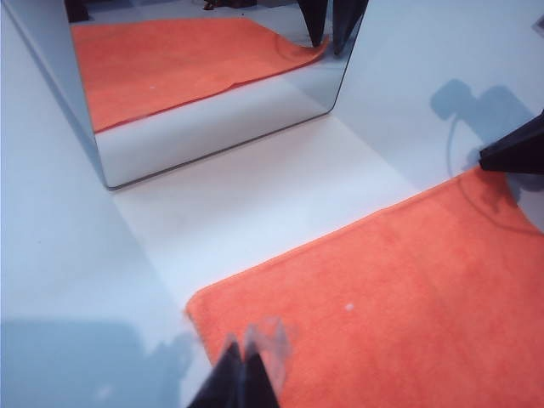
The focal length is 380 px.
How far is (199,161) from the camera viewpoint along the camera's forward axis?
0.268m

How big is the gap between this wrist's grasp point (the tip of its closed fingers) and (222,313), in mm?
129

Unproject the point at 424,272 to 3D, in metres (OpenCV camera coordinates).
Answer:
(0.104, 0.048, 0.277)

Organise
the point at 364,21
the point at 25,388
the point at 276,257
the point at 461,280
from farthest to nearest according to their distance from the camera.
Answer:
1. the point at 364,21
2. the point at 461,280
3. the point at 276,257
4. the point at 25,388

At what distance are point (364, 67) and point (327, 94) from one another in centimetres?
10.1

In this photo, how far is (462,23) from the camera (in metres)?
0.502

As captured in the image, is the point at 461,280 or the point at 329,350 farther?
the point at 461,280

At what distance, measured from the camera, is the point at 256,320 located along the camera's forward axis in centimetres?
22.3

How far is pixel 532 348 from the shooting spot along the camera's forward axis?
269mm

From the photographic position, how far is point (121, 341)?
0.654 feet

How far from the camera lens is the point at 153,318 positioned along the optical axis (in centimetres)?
21.0

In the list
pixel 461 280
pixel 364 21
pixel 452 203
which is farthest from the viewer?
pixel 364 21

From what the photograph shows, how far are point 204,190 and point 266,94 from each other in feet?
0.251

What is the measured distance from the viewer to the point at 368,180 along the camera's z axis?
0.311 m

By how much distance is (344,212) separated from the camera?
287 millimetres

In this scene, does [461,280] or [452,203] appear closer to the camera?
[461,280]

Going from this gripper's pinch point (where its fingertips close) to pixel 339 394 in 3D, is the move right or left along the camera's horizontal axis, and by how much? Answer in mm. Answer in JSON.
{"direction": "right", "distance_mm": 43}

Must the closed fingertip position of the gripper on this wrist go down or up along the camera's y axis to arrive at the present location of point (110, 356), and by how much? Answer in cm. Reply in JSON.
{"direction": "down", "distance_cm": 3.8}

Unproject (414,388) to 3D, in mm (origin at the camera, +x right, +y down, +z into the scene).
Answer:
(79, 108, 228)

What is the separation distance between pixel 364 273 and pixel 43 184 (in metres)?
0.206

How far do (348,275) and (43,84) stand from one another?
0.239 m

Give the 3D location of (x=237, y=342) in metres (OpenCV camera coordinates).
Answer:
(-0.023, 0.076, 0.214)

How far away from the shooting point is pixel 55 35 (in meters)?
0.165

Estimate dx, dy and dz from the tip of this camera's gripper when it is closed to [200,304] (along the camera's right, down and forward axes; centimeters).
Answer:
(-3.6, 1.9, 12.4)

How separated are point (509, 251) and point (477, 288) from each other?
57mm

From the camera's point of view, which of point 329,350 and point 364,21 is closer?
point 329,350

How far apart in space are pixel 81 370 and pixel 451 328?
0.731 feet
